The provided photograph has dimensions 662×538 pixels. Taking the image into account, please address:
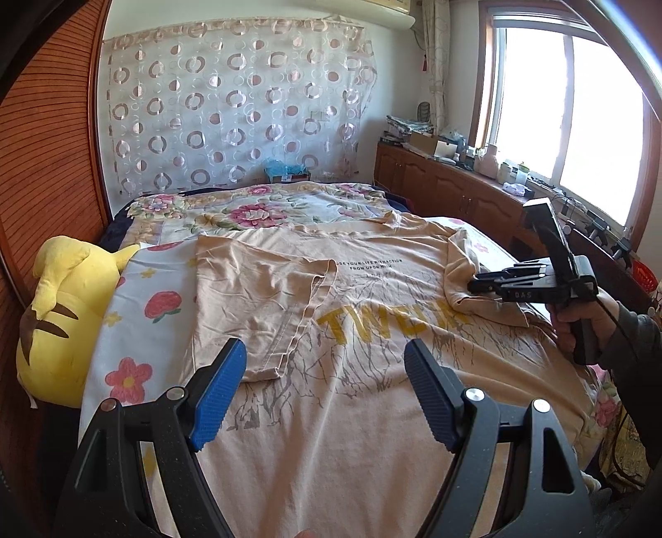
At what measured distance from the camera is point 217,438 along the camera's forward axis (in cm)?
14.6

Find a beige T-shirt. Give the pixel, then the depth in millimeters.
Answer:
(372, 331), 243 millimeters

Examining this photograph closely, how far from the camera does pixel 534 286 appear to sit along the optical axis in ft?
0.61

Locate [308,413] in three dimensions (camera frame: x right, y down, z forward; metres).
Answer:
(-0.012, 0.099, 0.171)

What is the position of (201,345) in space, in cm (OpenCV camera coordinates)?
(-11.0, 6.0, 20.6)

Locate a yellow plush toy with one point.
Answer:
(62, 315)

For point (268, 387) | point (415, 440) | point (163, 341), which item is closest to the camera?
point (415, 440)

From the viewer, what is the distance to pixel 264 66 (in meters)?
1.36

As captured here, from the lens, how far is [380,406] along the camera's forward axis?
17.9 cm

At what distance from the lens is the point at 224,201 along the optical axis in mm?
1146

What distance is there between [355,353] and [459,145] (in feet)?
6.57

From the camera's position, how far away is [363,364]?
0.692ft

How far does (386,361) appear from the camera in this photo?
0.700ft

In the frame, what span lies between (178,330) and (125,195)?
2.07 meters

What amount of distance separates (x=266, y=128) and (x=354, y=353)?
1963 mm

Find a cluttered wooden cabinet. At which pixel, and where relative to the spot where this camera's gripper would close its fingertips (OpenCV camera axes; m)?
[455, 199], offset (0.845, -0.545, 1.300)

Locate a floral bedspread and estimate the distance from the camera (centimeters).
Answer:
(257, 211), 107.4 centimeters

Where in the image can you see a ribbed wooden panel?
(41, 166)

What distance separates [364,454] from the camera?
147 mm

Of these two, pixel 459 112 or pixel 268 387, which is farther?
pixel 459 112

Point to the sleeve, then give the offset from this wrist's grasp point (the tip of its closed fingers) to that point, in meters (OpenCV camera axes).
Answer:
[459,269], offset (0.184, -0.047, 0.181)

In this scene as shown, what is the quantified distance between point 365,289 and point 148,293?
262 millimetres

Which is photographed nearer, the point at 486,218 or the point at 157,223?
the point at 157,223
